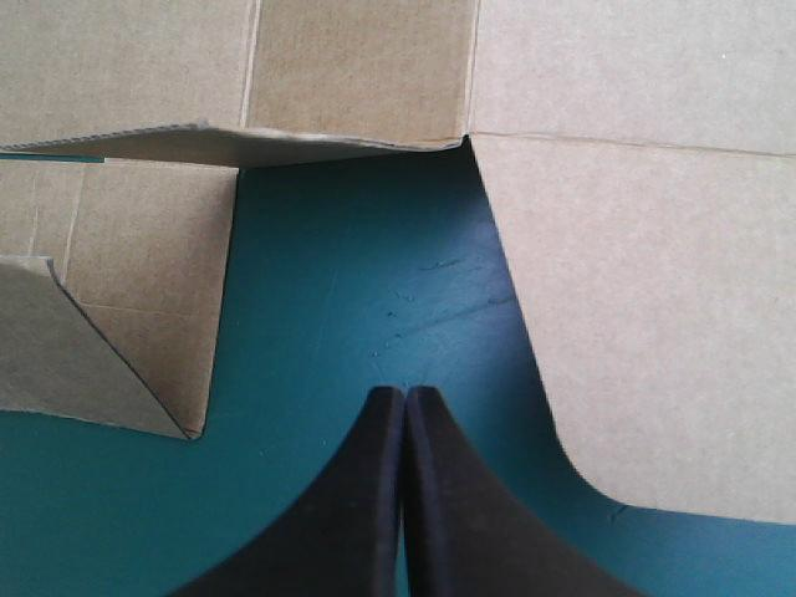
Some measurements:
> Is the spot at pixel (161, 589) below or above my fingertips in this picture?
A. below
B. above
A. below
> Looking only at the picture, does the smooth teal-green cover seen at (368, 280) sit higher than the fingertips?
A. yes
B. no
A. yes
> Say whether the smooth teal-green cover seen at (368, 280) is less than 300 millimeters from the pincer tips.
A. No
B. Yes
B. Yes
